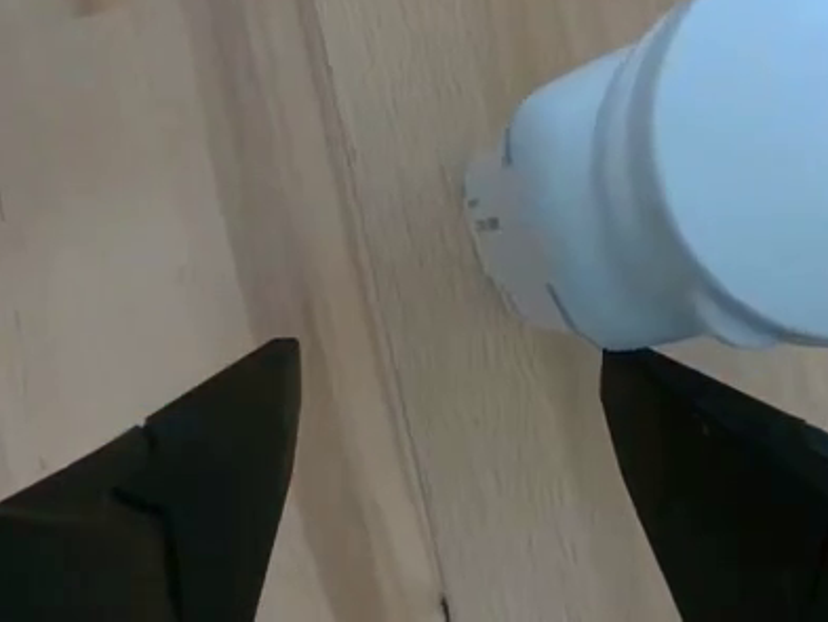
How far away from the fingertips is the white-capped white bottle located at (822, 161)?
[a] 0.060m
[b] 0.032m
a
